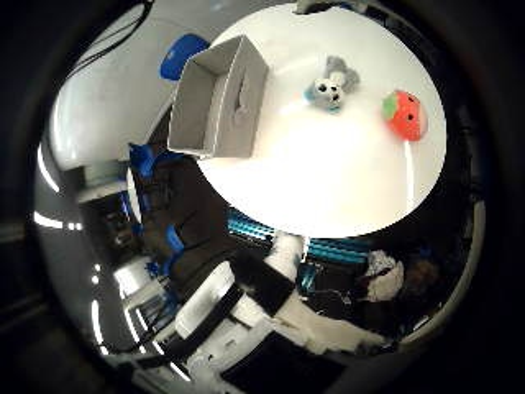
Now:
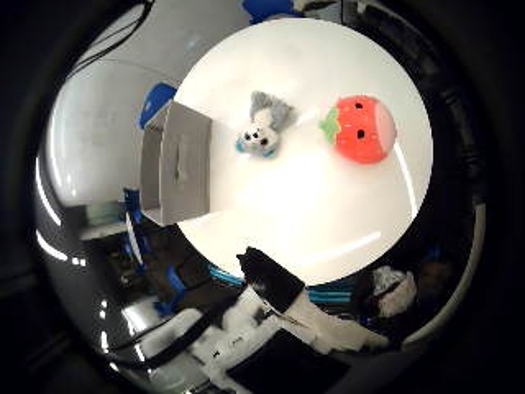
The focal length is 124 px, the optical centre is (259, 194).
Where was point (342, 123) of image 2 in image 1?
[399, 105]
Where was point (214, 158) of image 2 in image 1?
[267, 103]
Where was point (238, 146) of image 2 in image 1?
[309, 94]
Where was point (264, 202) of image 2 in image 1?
[321, 152]
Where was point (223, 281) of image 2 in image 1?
[242, 235]
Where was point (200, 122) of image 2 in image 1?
[261, 66]
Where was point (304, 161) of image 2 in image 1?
[361, 124]
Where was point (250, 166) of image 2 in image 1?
[309, 117]
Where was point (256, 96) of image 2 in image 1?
[335, 59]
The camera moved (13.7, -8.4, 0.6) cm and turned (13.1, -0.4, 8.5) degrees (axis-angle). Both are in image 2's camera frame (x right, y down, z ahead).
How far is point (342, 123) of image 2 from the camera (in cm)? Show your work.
Match in image 1: (399, 105)
Lens distortion: too large to triangulate
Estimated depth ≈ 14.5 cm
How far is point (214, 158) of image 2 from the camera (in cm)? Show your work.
Match in image 1: (267, 103)
Lens distortion: too large to triangulate
Estimated depth ≈ 37.5 cm
